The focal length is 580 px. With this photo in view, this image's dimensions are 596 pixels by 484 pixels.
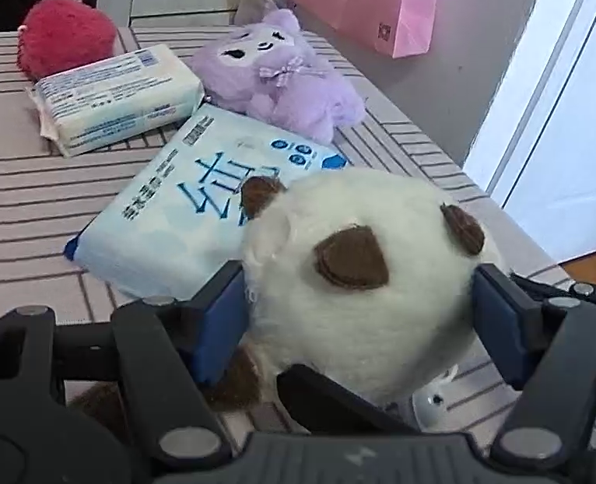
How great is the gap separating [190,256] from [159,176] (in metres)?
0.047

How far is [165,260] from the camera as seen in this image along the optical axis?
219 mm

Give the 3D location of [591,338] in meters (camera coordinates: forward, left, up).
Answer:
(0.090, -0.049, -0.018)

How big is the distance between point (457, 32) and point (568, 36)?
0.171 metres

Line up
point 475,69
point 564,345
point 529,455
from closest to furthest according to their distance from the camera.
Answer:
point 529,455 < point 564,345 < point 475,69

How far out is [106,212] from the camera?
22.9 cm

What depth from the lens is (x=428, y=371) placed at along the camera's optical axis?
0.531ft

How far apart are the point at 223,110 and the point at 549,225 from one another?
1.011m

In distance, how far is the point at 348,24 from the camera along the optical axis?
0.917 metres

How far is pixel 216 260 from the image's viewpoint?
8.87 inches

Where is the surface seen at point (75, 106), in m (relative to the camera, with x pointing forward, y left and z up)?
(0.258, 0.108, 0.061)

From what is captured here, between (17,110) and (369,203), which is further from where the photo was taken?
(17,110)

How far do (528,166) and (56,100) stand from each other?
2.851ft

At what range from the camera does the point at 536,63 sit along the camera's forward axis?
774 millimetres

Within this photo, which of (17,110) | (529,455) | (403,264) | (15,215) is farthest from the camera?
(17,110)

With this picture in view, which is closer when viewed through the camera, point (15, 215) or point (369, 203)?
point (369, 203)

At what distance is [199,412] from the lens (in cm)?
7.3

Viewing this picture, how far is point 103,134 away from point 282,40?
4.81 inches

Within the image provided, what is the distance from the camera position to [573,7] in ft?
2.359

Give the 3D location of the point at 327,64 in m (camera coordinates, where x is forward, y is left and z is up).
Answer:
(0.316, -0.016, 0.100)

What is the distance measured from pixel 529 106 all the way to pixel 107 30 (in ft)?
2.334

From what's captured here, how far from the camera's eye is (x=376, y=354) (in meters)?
0.155
